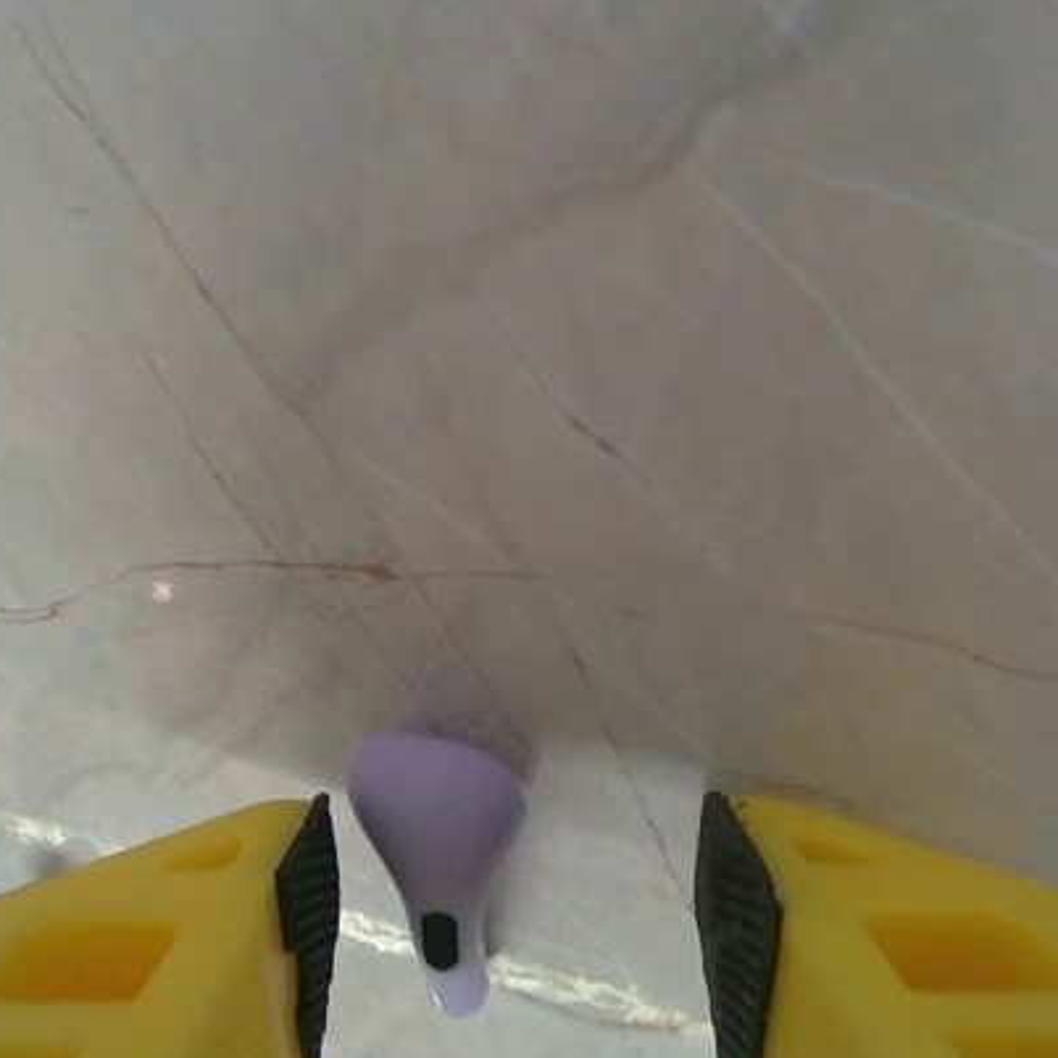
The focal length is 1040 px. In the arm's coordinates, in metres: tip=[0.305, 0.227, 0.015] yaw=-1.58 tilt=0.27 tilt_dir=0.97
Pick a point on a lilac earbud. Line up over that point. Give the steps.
Lilac earbud: at (438, 806)
Going straight down, the gripper lands at: (515, 849)
Gap right in the image ≈ -0.006 m
Gap up in the image ≈ 0.005 m
Image right, in the arm's axes = (cos(yaw), sin(yaw)) = (cos(-1.58), sin(-1.58)) = (-0.009, -1.000)
Image up, in the arm's axes = (-sin(yaw), cos(yaw)) = (1.000, -0.009)
Move = gap right × image right + gap up × image up = -0.006 × (-0.009, -1.000) + 0.005 × (1.000, -0.009) = (0.005, 0.006) m
New position = tip + move = (0.305, 0.227) + (0.005, 0.006) = (0.310, 0.233) m
Distance to move = √(0.005² + 0.006²) = 0.008 m
Lined up already (within 0.02 m)? 0.008 < 0.02, so yes
